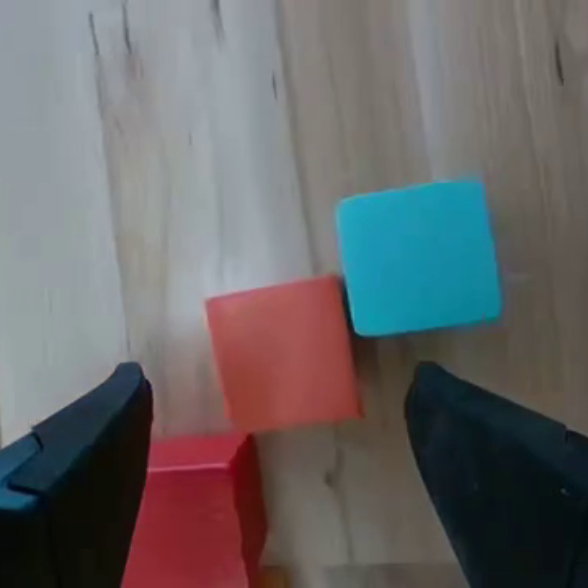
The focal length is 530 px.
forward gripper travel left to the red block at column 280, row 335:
11 millimetres
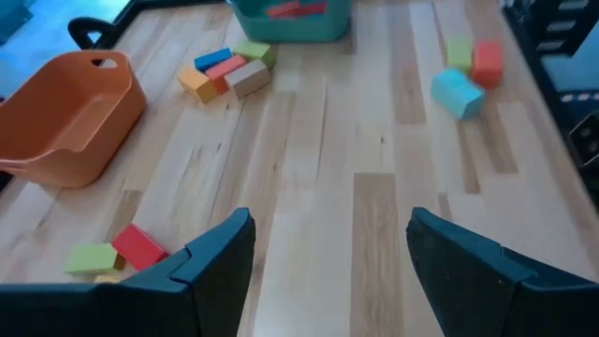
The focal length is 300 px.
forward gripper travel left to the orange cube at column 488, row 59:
325 millimetres
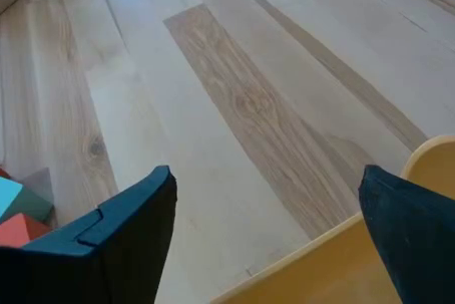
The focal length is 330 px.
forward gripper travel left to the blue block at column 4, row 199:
69 millimetres
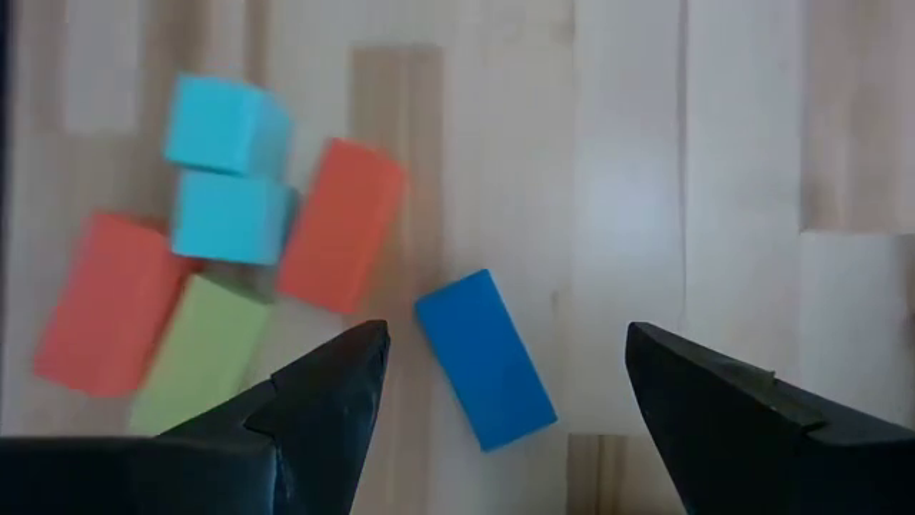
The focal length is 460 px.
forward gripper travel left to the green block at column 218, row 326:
53 millimetres
